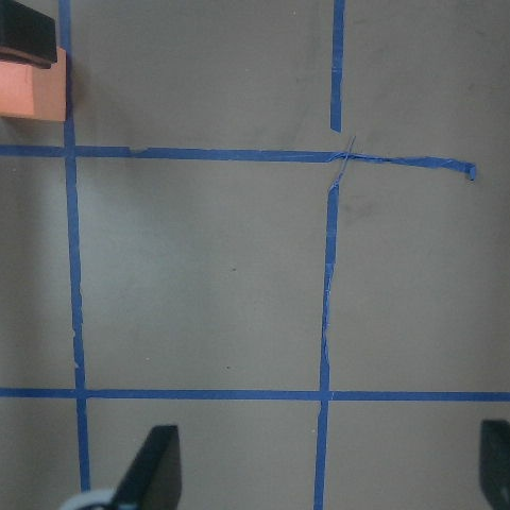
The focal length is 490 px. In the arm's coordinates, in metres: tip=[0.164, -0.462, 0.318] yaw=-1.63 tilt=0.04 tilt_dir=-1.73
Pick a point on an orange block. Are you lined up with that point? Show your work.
Orange block: pixel (5, 89)
Spot straight below the gripper: (292, 282)
Error right in the picture ≈ -0.220 m
Error up in the picture ≈ 0.168 m
Picture right, in the arm's axes = (cos(yaw), sin(yaw)) = (cos(-1.63), sin(-1.63)) = (-0.059, -0.998)
Picture up, in the arm's axes = (-sin(yaw), cos(yaw)) = (0.998, -0.059)
Move = error right × picture right + error up × picture up = -0.220 × (-0.059, -0.998) + 0.168 × (0.998, -0.059) = (0.181, 0.210) m
New position = tip + move = (0.164, -0.462) + (0.181, 0.210) = (0.345, -0.252) m
Length of the move = √(0.181² + 0.210²) = 0.277 m
Lined up (within 0.02 m)? 0.277 ≥ 0.02, so no
